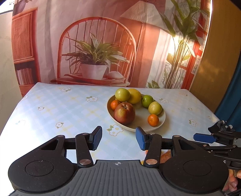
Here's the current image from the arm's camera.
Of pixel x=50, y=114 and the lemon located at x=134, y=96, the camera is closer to pixel x=50, y=114.
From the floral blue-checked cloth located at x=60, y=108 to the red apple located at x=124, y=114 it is 0.215 m.
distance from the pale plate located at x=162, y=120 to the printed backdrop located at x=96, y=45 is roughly 0.443 m
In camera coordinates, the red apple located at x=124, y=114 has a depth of 0.290 m.
